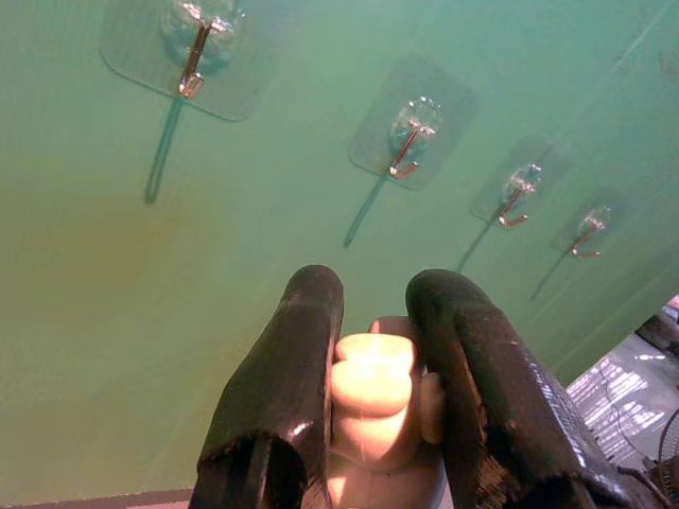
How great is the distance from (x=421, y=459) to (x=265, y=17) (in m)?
0.15

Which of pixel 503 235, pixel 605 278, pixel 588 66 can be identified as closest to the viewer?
pixel 588 66

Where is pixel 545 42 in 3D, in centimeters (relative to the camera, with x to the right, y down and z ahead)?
(9.6, -9.9, 20.1)

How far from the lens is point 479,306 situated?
0.253 ft

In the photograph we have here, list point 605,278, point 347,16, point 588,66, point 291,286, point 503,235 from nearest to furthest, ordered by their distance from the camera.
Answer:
point 291,286 < point 347,16 < point 588,66 < point 503,235 < point 605,278

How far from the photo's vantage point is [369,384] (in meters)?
0.07

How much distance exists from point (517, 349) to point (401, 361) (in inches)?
0.83

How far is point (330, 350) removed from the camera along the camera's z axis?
73mm

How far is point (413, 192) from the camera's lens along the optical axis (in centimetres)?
23.8

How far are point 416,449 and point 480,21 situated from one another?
0.587ft

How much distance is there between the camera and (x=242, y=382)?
6.3 cm

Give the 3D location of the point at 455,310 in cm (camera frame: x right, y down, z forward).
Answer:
(2.0, 1.0, 7.6)

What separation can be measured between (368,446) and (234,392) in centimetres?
2.5

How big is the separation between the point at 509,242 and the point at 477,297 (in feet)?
0.77

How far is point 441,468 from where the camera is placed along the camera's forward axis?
0.245 ft

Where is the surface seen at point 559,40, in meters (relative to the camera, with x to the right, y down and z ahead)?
(0.103, -0.101, 0.203)

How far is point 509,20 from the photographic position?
0.19 meters

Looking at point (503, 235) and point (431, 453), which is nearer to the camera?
point (431, 453)

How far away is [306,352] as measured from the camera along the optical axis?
0.07 m

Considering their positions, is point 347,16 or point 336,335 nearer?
point 336,335

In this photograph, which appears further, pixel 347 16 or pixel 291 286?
pixel 347 16

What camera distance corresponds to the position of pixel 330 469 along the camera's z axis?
0.07 metres

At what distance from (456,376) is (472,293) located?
21 mm
